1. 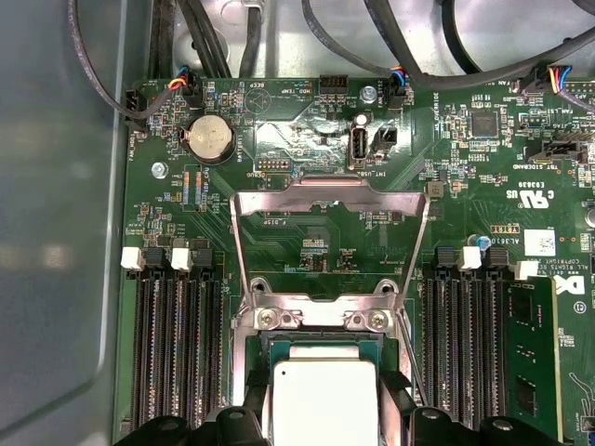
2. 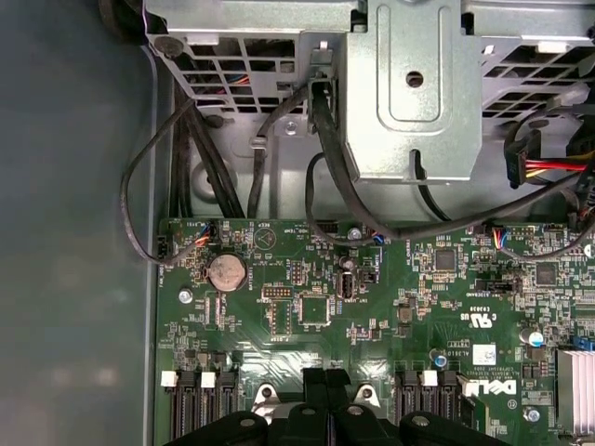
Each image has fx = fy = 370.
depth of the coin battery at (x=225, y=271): 0.201 m
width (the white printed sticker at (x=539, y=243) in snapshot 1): 0.013 m
